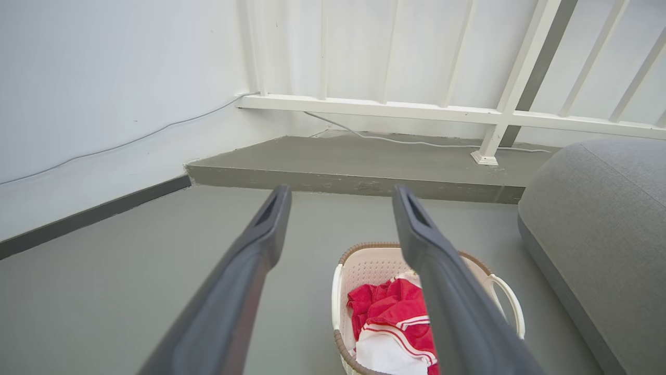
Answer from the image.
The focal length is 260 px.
camera depth of point (587, 41): 81.4 cm
camera depth of point (84, 265): 57.1 cm
true distance point (560, 264) to point (313, 58): 90.1 cm
lens-to-point (290, 280) distance: 56.9 cm
larger camera distance point (200, 266) or point (560, 264): point (200, 266)
point (75, 331) vs point (313, 58) farther: point (313, 58)
